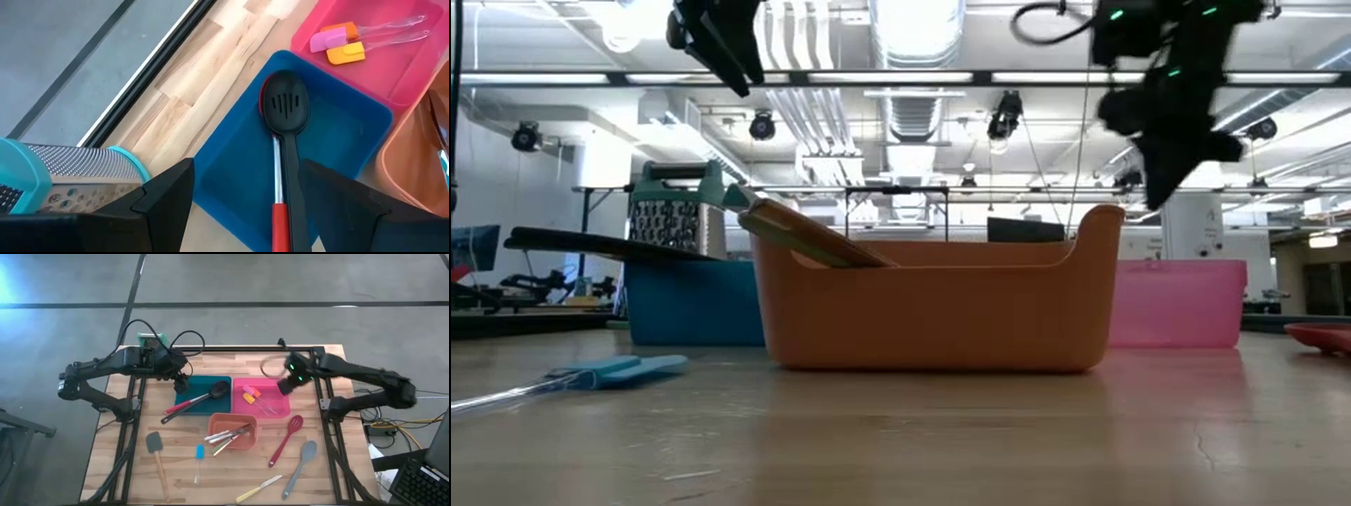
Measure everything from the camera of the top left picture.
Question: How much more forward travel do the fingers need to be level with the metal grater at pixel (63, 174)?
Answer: 111 mm.

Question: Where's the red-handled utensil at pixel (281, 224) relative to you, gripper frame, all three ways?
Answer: Right 56 mm / down 147 mm / forward 120 mm.

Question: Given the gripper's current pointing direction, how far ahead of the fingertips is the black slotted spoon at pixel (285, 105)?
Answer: 245 mm.

